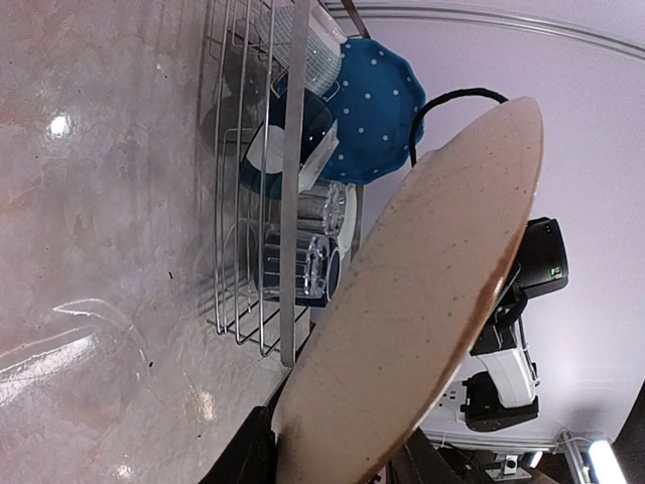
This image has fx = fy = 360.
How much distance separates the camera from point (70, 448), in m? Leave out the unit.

0.182

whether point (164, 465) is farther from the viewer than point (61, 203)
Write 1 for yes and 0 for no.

1

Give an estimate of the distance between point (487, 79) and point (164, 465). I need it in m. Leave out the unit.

0.836

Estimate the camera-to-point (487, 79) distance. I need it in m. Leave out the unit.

0.635

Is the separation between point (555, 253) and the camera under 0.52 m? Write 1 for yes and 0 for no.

1

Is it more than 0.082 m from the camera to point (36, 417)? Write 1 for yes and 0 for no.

1

